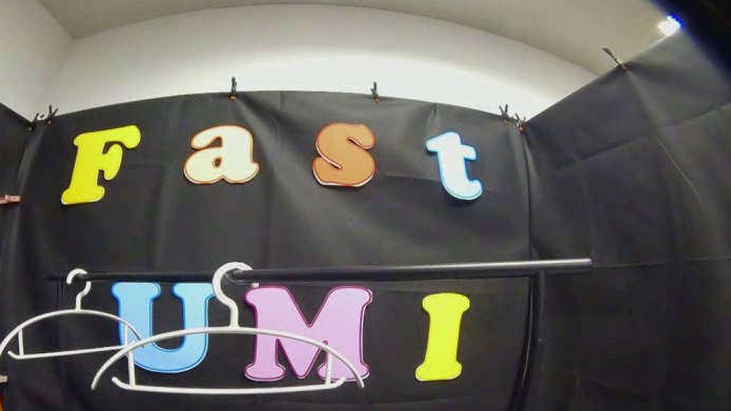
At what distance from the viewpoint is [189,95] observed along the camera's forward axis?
1.04 m

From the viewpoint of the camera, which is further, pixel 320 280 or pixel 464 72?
pixel 464 72

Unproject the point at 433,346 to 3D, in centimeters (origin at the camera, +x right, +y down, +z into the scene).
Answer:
(21.9, 44.6, 88.9)

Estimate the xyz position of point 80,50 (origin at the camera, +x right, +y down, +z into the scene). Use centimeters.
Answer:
(-138.0, -108.6, 114.6)

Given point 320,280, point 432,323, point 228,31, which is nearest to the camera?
point 320,280

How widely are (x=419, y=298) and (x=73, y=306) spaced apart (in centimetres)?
104.1

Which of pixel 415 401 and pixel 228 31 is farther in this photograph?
pixel 228 31

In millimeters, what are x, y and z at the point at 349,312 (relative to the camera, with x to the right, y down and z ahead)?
(-35, 324, 861)

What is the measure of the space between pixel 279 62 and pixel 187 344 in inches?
50.44

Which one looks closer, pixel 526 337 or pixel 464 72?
pixel 526 337

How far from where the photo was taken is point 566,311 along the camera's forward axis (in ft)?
2.98

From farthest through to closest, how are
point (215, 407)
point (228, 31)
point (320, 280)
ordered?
point (228, 31)
point (215, 407)
point (320, 280)

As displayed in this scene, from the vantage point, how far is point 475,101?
137.2 cm

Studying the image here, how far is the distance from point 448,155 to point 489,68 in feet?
2.88

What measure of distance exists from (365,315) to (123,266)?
721mm

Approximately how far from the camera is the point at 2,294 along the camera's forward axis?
54.3cm

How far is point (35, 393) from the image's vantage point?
487 mm

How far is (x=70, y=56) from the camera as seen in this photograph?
43.98 inches

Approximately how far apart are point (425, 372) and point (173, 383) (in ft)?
2.40

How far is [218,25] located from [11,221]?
1.40 meters

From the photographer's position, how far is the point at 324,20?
1.51 meters

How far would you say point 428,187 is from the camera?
107.7 cm

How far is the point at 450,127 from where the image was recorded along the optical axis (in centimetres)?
120.2
